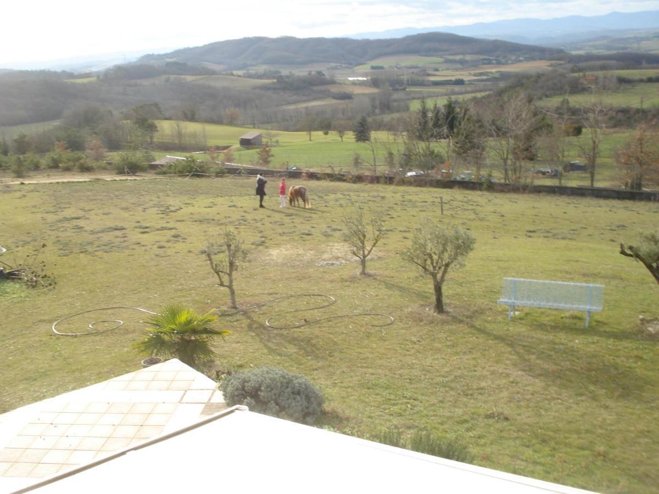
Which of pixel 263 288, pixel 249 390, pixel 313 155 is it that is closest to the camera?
pixel 249 390

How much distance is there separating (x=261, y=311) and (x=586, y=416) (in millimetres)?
6367

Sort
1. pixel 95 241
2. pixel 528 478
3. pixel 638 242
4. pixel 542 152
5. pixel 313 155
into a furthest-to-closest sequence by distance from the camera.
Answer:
pixel 313 155
pixel 542 152
pixel 95 241
pixel 638 242
pixel 528 478

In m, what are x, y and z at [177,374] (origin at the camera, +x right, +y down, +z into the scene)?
(-2.18, 1.82, 7.54)

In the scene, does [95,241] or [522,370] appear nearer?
[522,370]

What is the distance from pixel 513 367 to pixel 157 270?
925 cm

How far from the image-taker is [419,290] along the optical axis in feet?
40.4

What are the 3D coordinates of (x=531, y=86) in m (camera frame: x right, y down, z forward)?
(27.29, -21.66, 70.94)

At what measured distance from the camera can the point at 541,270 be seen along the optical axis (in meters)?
13.7

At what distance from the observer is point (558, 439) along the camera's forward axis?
6438mm

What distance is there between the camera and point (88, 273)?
539 inches

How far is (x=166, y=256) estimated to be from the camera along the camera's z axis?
1499cm

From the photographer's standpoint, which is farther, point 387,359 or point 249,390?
point 387,359

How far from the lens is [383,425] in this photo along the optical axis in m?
6.61

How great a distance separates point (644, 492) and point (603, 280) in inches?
332

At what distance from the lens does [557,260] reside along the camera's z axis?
14852 millimetres

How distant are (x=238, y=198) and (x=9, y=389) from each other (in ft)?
58.2

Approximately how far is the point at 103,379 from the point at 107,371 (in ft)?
1.07

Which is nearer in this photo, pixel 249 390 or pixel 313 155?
pixel 249 390

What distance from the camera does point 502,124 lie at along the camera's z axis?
1500 inches

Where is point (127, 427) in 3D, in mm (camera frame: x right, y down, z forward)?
(-2353, 2109, 6133)

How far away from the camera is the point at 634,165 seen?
31.7m

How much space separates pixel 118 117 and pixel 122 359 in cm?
6118
